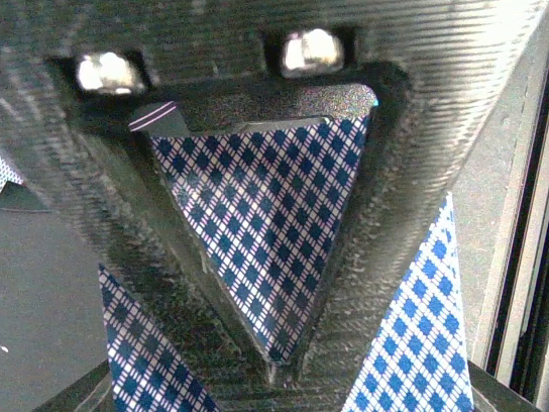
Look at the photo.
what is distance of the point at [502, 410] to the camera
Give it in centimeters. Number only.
6.3

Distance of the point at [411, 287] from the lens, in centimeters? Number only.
7.1

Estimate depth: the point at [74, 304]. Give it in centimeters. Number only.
28.3

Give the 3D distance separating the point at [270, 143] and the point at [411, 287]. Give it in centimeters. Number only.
3.7

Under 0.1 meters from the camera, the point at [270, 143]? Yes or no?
Yes

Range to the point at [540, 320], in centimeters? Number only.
23.2

